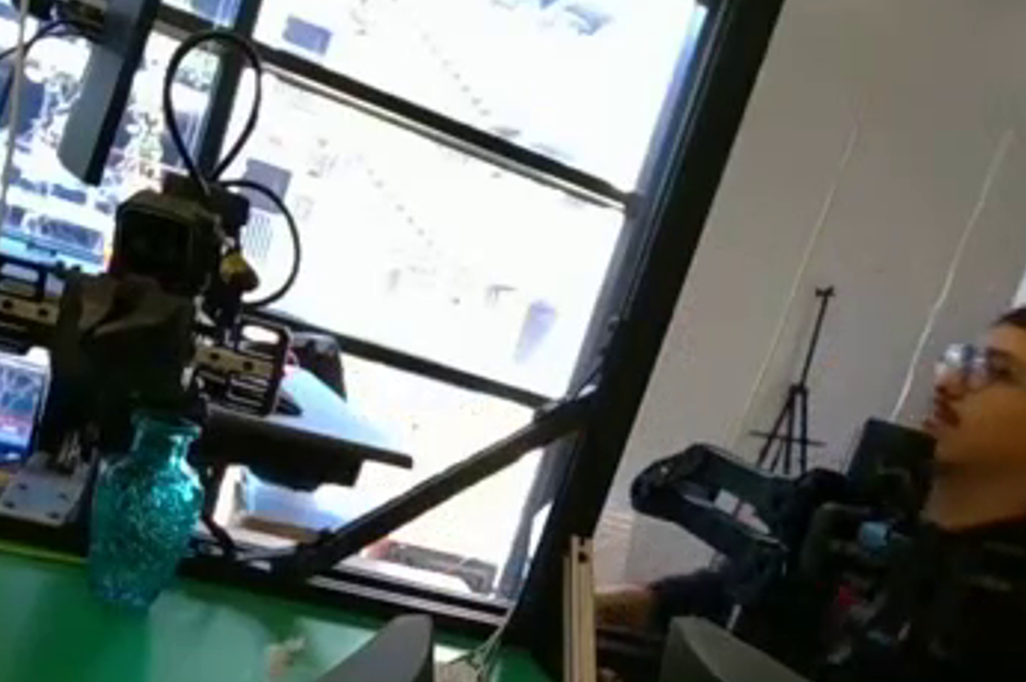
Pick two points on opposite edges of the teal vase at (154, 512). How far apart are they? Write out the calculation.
True span ≈ 7.5 cm
Opposite edges: (92, 507), (198, 517)
Span in pixels = sqrt((198 - 92)^2 + (517 - 507)^2) = 106 px
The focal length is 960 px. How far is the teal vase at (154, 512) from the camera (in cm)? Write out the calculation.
Depth = focal length * true span / span in pixels = 960 * 7.5 / 106 = 67.9 cm
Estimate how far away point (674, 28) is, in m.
3.459
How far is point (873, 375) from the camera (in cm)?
350.2
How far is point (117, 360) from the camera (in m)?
0.530
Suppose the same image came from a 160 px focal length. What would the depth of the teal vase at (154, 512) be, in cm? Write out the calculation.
Depth = focal length * true span / span in pixels = 160 * 7.5 / 106 = 11.3 cm
